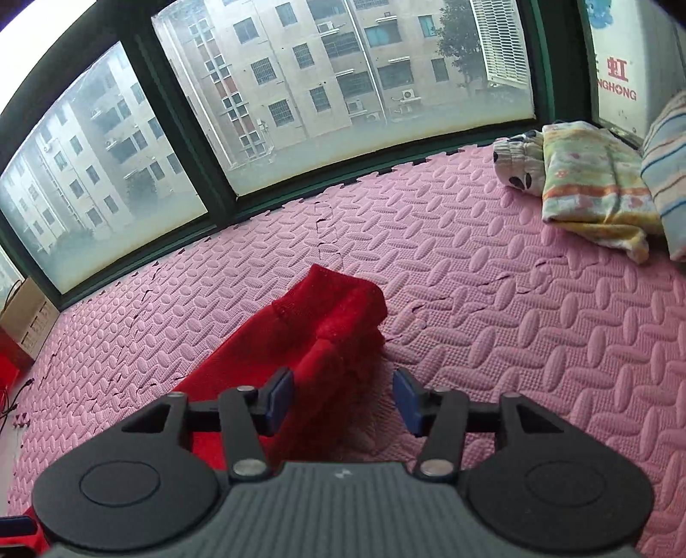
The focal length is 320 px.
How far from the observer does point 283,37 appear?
350mm

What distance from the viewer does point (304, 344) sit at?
212 millimetres

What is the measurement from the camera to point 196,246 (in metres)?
0.48

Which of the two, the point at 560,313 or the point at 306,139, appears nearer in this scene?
the point at 560,313

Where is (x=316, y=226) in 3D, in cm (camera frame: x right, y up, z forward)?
(-3.2, 8.7, 38.7)

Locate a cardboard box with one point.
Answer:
[26, 313]

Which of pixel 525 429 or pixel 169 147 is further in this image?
pixel 169 147

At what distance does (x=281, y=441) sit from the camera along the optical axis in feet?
0.46

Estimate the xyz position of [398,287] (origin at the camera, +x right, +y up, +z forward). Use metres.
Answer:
(0.047, 0.008, 0.266)

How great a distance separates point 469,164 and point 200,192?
41.5cm

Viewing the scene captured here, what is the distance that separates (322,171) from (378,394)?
0.40m

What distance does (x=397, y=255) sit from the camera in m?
0.30

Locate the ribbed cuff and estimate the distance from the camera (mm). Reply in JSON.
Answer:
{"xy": [339, 301], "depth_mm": 197}

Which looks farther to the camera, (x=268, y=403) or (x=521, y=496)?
(x=268, y=403)

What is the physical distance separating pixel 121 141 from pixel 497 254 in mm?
606

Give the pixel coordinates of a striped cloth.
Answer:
(665,172)

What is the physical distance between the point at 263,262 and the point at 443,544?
14.07 inches

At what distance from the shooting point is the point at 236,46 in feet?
1.15

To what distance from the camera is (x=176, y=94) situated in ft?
1.21

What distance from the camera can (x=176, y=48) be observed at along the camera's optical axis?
0.33m
